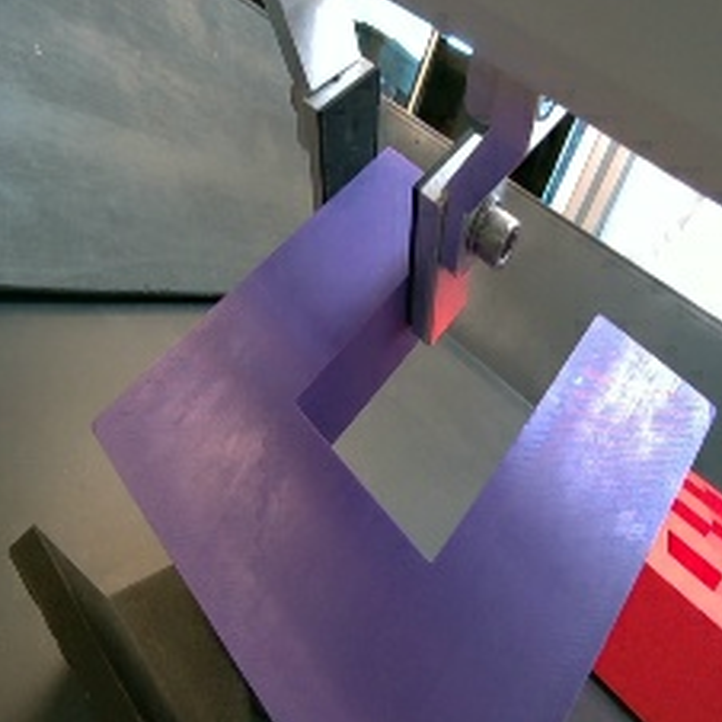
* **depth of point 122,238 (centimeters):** 29.0
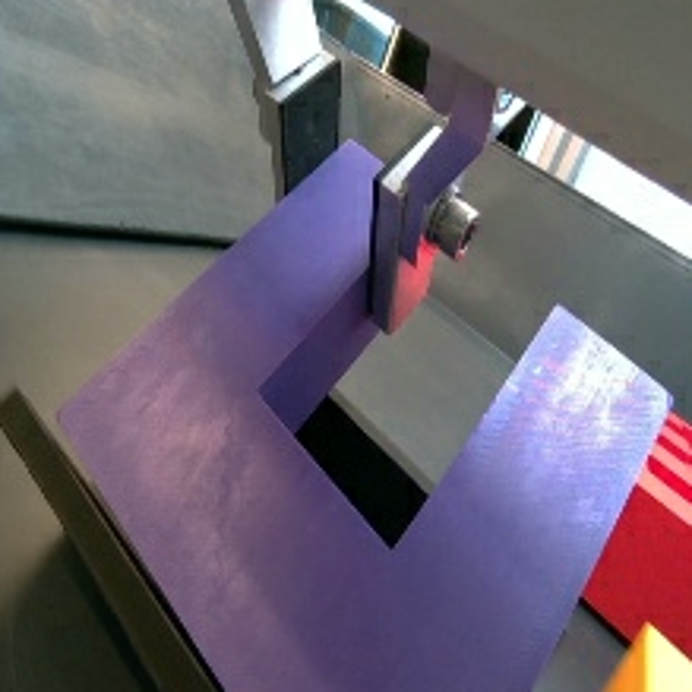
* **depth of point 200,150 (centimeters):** 36.2
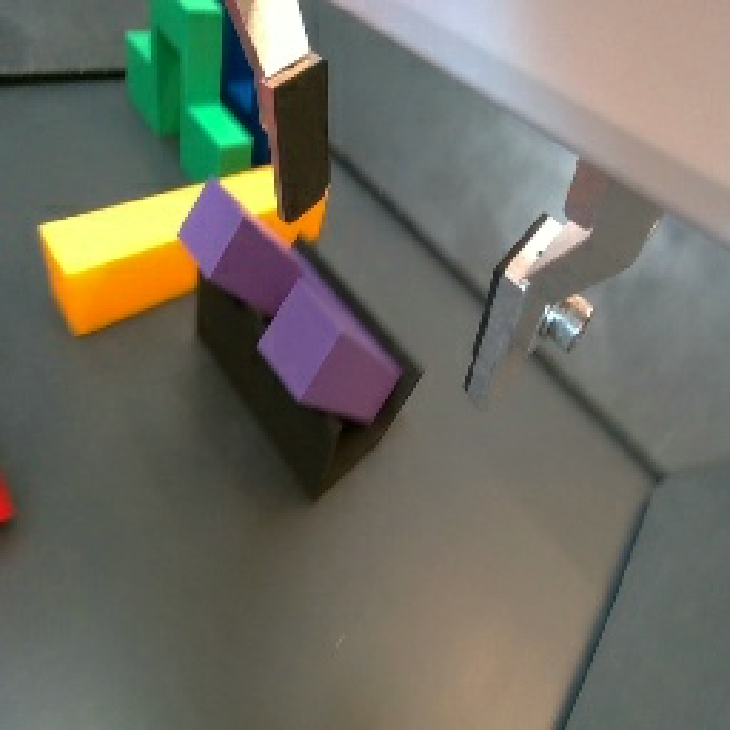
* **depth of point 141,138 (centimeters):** 39.9
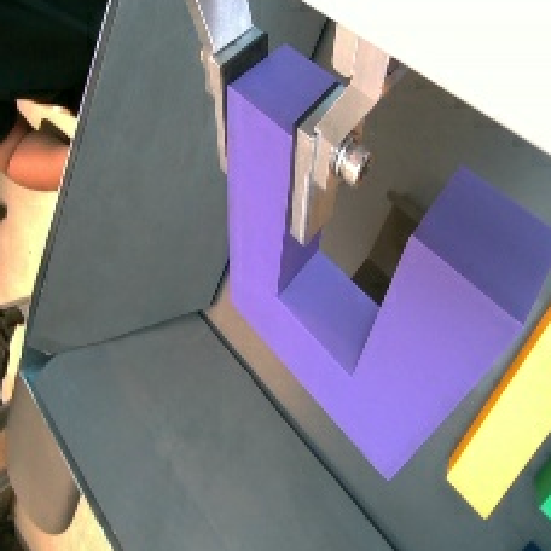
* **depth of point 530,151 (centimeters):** 34.2
